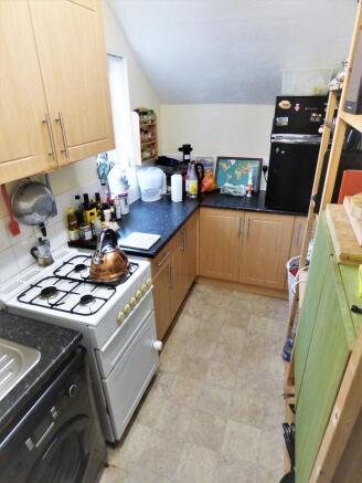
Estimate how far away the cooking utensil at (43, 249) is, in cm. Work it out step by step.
Edge pixels: (42, 236), (42, 266)
Actual size ~ 17.2 cm
Size in pixels = 266 - 236 = 30 px
Focal length ~ 280 px
Depth = focal length * actual size / size in pixels = 280 * 17.2 / 30 = 160.5 cm
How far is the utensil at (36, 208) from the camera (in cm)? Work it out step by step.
Edge pixels: (42, 182), (43, 235)
Actual size ~ 29.3 cm
Size in pixels = sqrt((43 - 42)**2 + (235 - 182)**2) = 53 px
Depth = focal length * actual size / size in pixels = 280 * 29.3 / 53 = 154.8 cm
